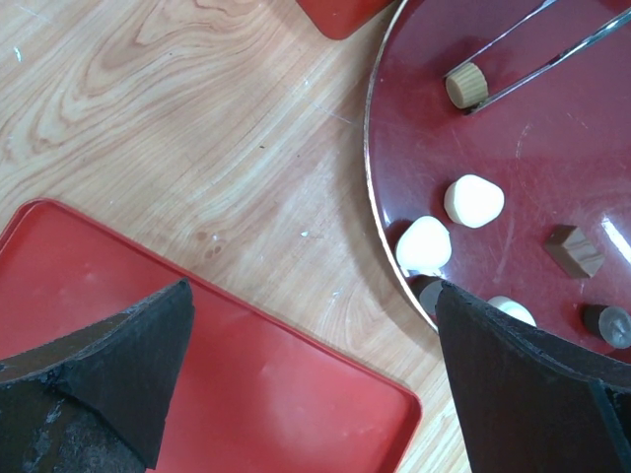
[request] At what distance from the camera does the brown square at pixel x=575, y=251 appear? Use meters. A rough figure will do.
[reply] 0.27 m or so.
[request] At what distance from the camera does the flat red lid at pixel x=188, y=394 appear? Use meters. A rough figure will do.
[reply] 0.23 m or so.
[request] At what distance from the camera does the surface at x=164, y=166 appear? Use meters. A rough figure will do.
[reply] 0.23 m or so.
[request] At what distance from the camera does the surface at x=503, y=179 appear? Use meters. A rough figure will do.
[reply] 0.28 m or so.
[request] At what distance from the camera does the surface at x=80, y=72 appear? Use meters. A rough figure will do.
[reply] 0.22 m or so.
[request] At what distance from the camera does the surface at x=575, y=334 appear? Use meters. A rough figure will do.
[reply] 0.29 m or so.
